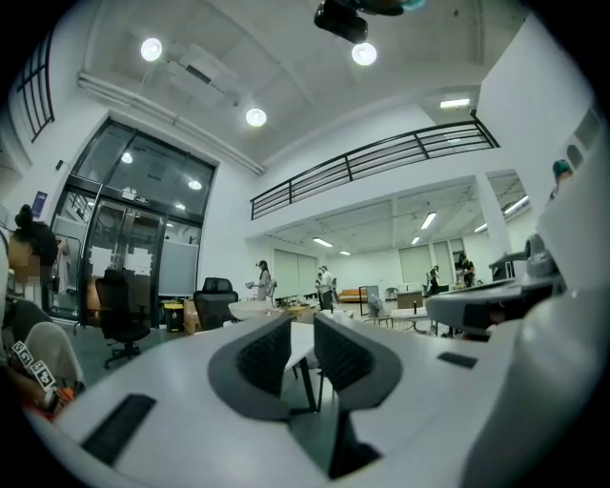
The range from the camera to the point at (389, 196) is 2.1m.
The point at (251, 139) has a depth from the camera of 3.8m.
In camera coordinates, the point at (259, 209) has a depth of 4.1m.
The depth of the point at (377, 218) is 3.4m.
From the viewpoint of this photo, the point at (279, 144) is 3.8m away.
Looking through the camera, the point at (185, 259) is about 2.8m away.
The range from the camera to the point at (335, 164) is 2.9m.
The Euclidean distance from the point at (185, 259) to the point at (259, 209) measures 2.4m.
